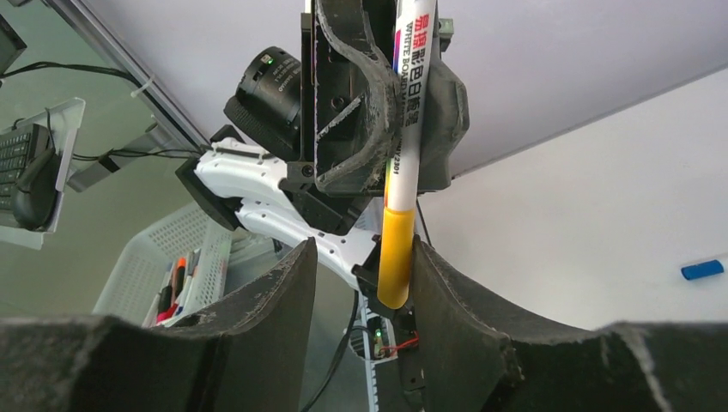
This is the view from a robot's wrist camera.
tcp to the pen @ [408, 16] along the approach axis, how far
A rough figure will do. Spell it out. Twenty-two millimetres
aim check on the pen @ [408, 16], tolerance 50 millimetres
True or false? False
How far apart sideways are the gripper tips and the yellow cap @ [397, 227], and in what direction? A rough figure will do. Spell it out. Right twelve millimetres
